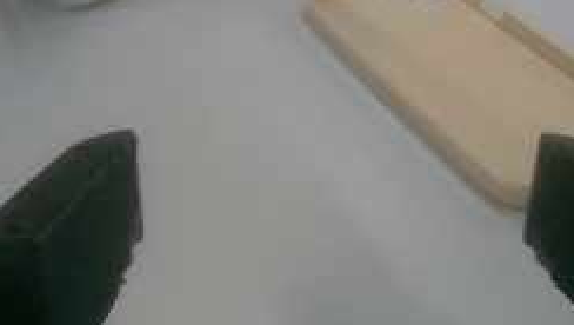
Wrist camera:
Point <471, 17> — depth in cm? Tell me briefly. Somewhere near 27 cm.
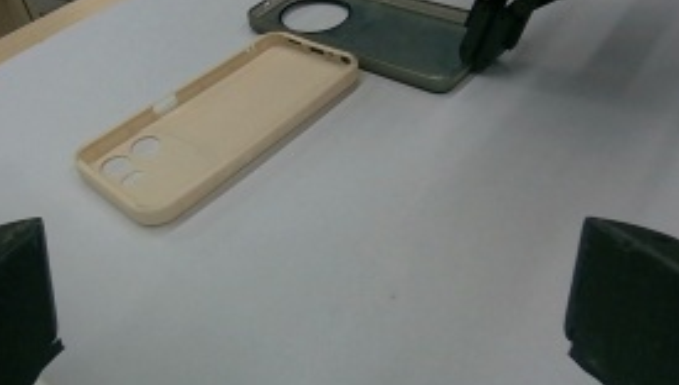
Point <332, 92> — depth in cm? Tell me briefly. Somewhere near 32 cm.
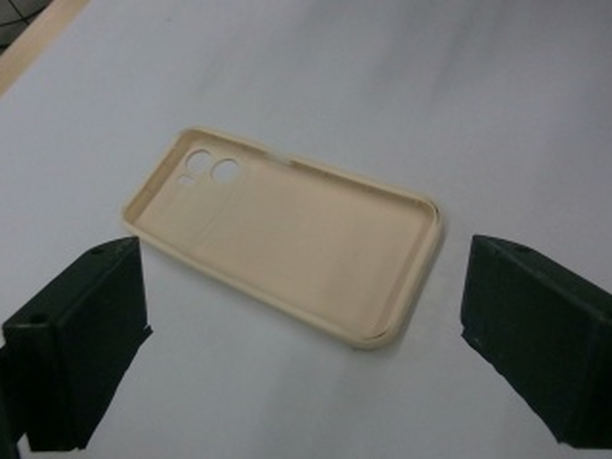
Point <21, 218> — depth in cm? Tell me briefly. Somewhere near 27 cm.
